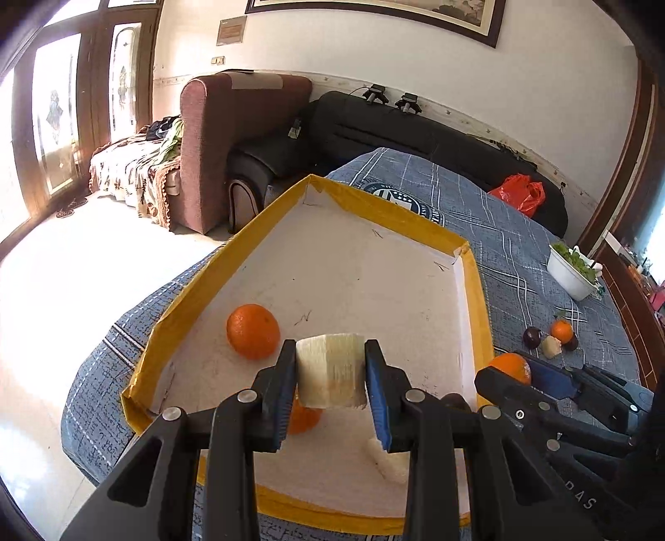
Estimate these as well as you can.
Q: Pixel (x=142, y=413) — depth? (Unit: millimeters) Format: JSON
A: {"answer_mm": 100}
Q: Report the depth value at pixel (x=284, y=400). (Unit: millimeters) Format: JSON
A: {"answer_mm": 82}
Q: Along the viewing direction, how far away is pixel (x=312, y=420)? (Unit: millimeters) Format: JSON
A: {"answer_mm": 133}
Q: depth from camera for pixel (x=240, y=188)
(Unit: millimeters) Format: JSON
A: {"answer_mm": 1262}
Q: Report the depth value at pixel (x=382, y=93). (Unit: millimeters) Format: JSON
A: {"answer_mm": 1324}
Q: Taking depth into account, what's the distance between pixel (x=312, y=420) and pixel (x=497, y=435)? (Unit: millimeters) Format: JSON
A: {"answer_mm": 105}
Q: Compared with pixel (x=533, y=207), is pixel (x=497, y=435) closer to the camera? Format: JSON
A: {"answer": true}
